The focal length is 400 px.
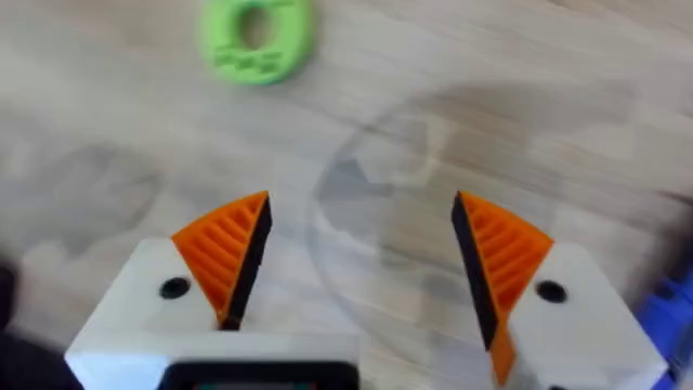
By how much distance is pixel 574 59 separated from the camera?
303 mm

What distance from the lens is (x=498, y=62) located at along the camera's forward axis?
12.26 inches

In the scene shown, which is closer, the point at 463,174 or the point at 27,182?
the point at 463,174

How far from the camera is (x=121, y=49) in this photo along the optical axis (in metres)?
0.354

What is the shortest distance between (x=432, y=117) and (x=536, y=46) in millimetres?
94

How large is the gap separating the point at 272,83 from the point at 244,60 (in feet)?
0.098

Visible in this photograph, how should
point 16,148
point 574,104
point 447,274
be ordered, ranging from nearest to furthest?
point 574,104 → point 447,274 → point 16,148

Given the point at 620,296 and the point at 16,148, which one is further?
the point at 16,148

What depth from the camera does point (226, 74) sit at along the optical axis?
325mm

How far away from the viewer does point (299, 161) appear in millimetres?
347

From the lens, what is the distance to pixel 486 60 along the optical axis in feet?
1.026

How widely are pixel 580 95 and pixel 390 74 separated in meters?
0.149

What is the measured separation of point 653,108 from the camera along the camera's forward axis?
11.86 inches

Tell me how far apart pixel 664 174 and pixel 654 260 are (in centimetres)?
7.0

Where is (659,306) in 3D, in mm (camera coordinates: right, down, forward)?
(234, 88, 299)

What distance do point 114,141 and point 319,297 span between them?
24.0cm

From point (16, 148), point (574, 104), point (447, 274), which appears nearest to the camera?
point (574, 104)

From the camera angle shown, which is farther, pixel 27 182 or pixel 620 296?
pixel 27 182

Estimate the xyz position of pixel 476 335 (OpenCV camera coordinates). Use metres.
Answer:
(0.112, 0.130, 0.353)

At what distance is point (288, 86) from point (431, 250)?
0.616 feet

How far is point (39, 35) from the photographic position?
14.32 inches

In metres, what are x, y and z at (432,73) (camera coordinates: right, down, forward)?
(0.066, -0.094, 0.320)

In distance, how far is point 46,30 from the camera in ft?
1.188
